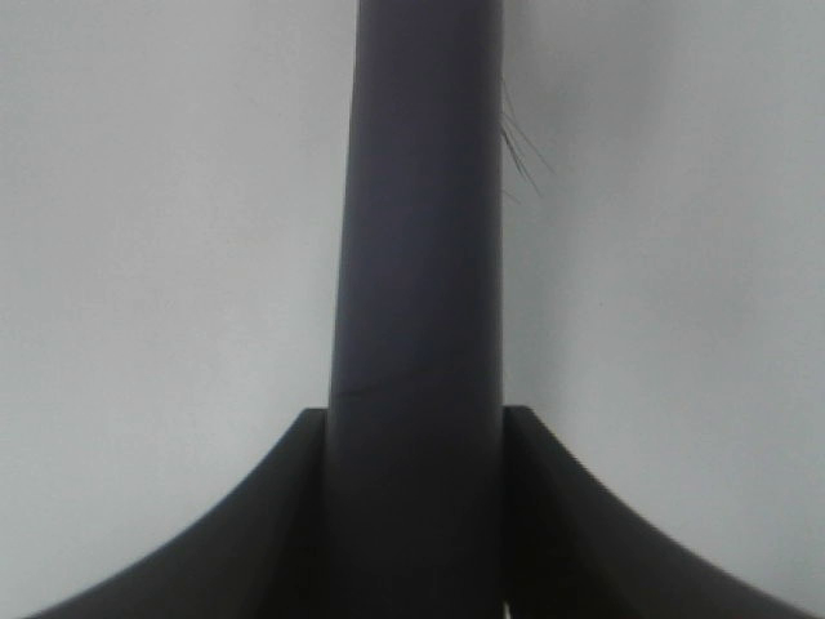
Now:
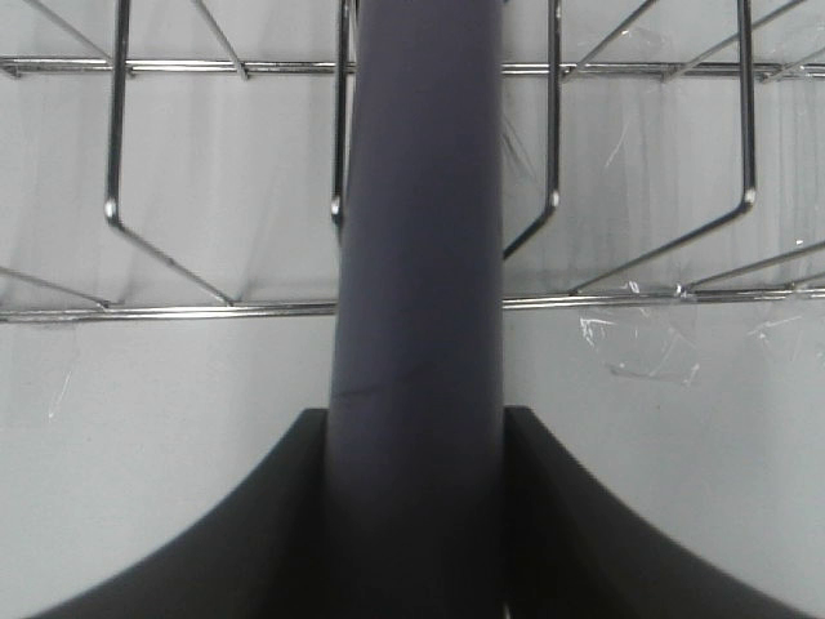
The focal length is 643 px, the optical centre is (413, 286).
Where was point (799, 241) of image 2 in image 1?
out of view
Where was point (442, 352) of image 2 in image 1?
moved
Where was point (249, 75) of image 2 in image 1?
out of view
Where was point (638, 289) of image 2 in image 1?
out of view
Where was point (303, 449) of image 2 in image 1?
on the gripper
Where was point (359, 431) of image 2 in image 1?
moved
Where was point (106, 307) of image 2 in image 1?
out of view
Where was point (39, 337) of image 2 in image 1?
out of view
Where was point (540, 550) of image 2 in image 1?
on the gripper
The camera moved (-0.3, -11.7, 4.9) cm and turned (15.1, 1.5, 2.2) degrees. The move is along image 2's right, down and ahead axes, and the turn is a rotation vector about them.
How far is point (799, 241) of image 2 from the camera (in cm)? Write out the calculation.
Same point in image 1: out of view, so can't triangulate
Depth: about 23.1 cm
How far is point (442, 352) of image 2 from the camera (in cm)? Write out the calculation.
Same point in image 1: it moved, so can't triangulate
Depth: about 10.8 cm
